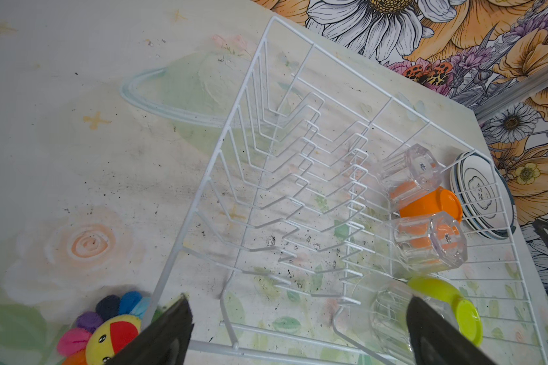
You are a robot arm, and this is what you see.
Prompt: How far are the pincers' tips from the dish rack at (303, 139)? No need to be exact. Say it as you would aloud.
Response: three hundred nine millimetres

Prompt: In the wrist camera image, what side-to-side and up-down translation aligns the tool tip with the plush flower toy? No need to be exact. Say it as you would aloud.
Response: left: one hundred sixty-three millimetres; down: ninety-seven millimetres

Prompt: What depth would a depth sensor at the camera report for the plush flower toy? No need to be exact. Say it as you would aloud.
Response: one hundred eighty-five millimetres

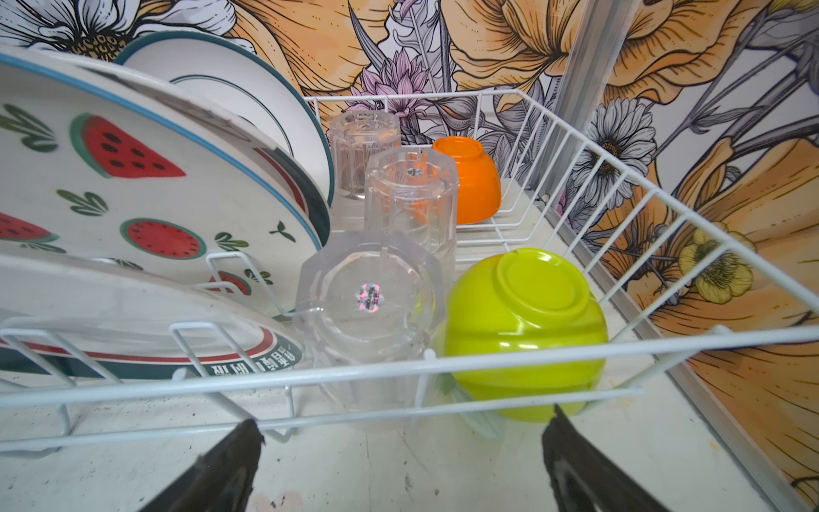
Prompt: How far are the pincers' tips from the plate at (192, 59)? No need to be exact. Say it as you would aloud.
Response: two hundred seventy-six millimetres

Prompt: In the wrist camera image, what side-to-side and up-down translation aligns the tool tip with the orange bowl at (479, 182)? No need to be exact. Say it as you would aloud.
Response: right: eighty-five millimetres; up: thirty millimetres

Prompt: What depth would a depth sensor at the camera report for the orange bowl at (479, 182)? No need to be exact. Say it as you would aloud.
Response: three hundred millimetres

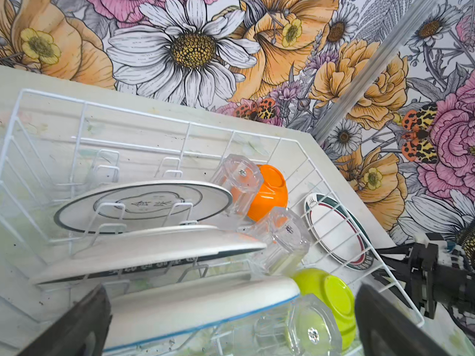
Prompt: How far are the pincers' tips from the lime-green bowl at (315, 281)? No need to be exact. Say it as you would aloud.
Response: two hundred eighty-five millimetres

